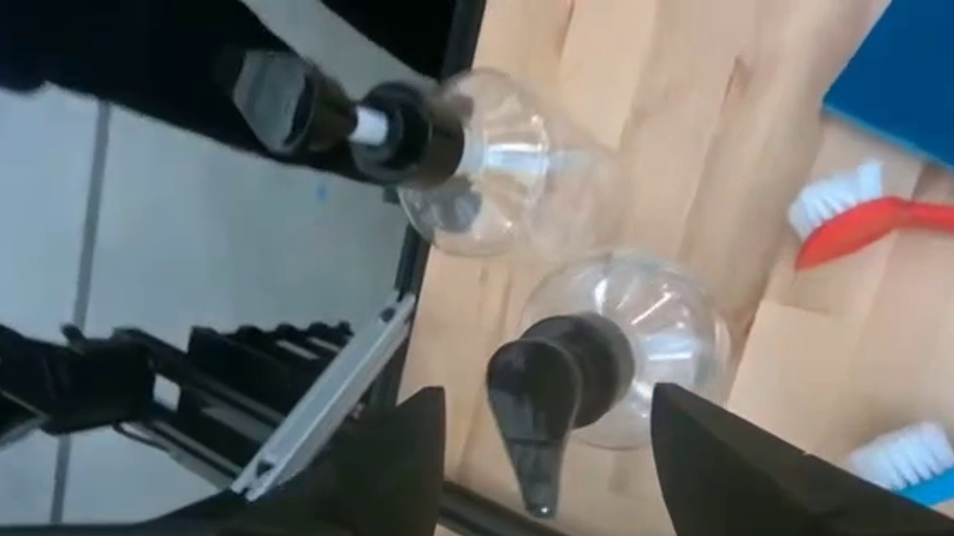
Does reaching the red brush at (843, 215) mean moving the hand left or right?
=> right
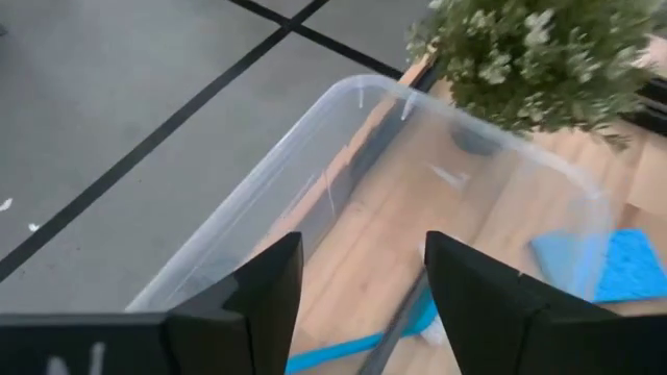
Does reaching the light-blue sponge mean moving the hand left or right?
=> right
